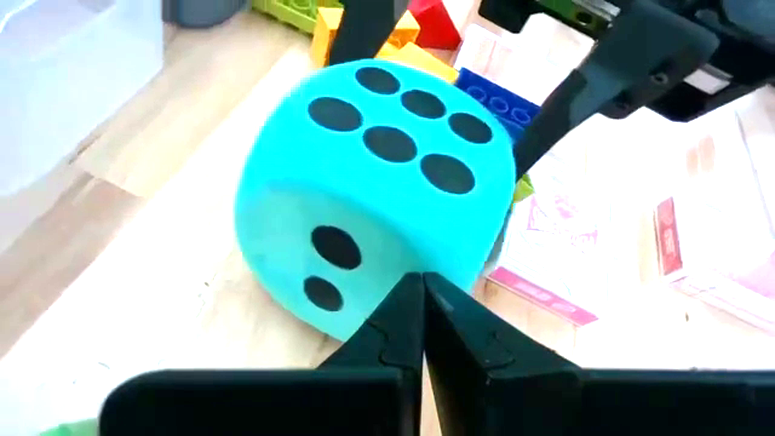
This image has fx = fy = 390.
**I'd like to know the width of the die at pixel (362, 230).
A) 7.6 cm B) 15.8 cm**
A) 7.6 cm

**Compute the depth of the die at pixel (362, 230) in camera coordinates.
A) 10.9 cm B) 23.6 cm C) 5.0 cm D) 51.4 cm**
A) 10.9 cm

